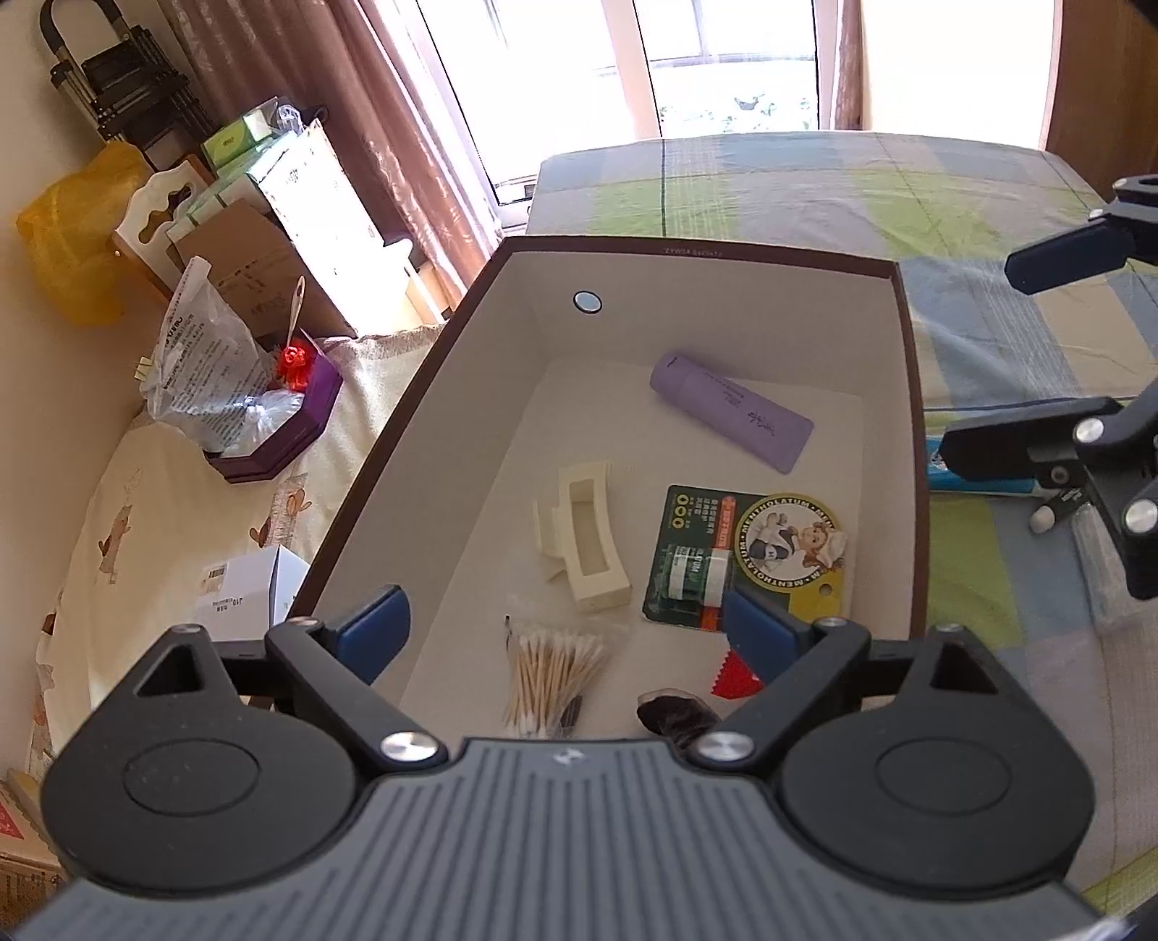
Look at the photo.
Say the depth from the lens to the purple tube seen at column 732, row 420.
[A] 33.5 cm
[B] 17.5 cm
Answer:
[A]
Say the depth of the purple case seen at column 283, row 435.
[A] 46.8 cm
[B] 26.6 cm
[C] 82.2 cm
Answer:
[C]
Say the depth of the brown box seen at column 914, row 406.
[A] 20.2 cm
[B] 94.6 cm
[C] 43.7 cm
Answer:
[A]
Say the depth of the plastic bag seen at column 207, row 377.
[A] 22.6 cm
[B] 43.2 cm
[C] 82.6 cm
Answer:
[C]
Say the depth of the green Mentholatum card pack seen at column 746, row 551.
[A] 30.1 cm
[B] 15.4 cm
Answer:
[A]
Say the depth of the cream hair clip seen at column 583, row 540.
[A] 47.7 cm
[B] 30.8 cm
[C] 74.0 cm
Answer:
[B]
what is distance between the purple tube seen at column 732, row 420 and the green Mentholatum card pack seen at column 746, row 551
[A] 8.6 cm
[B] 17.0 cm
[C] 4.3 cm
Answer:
[A]
